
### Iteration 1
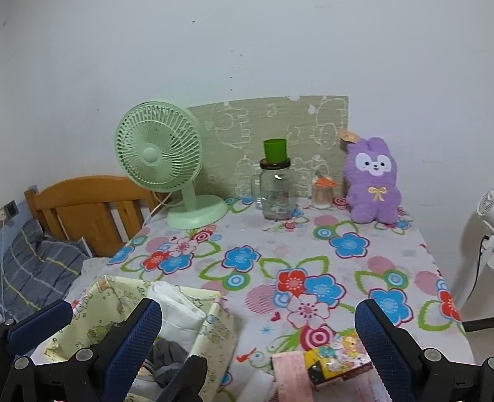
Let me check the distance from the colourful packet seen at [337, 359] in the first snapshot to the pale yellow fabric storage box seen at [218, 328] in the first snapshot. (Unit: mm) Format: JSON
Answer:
{"result_mm": 140}
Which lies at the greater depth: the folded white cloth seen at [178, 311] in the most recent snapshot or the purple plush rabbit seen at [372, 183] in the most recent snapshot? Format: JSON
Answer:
{"result": "purple plush rabbit"}

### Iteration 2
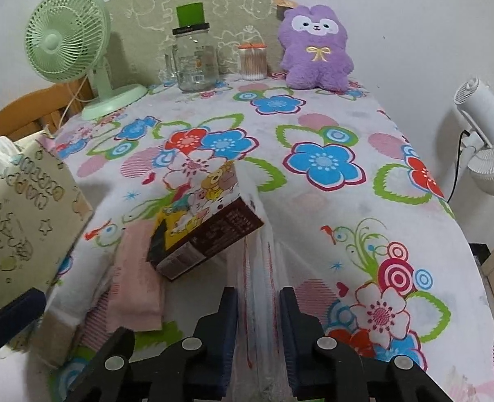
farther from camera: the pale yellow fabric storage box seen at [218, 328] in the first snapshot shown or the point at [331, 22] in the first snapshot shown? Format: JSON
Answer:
{"result": "point at [331, 22] in the first snapshot shown"}

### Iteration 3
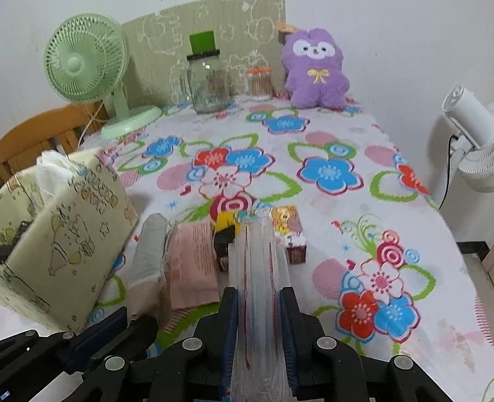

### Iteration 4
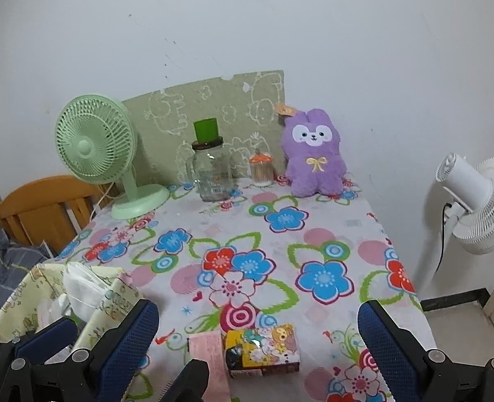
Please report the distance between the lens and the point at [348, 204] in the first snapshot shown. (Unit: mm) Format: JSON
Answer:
{"result_mm": 631}
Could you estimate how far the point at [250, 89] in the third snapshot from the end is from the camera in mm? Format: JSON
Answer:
{"result_mm": 438}
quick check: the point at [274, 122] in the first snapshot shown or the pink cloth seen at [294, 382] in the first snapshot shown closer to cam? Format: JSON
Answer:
{"result": "pink cloth seen at [294, 382] in the first snapshot shown"}
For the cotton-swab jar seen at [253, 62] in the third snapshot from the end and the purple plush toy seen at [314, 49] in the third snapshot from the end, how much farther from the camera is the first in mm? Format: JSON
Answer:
{"result_mm": 77}
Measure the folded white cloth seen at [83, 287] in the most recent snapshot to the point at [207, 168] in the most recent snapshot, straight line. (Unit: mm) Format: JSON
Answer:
{"result_mm": 373}
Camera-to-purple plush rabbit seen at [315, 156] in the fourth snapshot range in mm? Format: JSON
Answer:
{"result_mm": 530}
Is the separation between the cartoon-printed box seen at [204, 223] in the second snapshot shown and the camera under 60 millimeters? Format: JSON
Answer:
{"result": false}
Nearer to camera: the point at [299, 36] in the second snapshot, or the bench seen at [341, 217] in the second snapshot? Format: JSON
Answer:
{"result": "bench seen at [341, 217] in the second snapshot"}
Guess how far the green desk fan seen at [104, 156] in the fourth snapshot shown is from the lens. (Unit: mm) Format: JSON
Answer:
{"result_mm": 476}
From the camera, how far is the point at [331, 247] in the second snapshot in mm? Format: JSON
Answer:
{"result_mm": 165}
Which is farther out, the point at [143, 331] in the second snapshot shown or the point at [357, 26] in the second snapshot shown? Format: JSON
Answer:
{"result": "point at [357, 26] in the second snapshot shown"}
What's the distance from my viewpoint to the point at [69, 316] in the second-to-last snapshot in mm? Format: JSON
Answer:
{"result_mm": 151}
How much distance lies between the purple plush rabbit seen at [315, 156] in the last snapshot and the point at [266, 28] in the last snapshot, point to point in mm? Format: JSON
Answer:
{"result_mm": 351}
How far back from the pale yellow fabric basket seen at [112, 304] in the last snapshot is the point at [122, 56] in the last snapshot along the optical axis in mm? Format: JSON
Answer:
{"result_mm": 359}
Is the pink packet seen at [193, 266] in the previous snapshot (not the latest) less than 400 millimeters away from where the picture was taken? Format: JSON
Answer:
{"result": true}
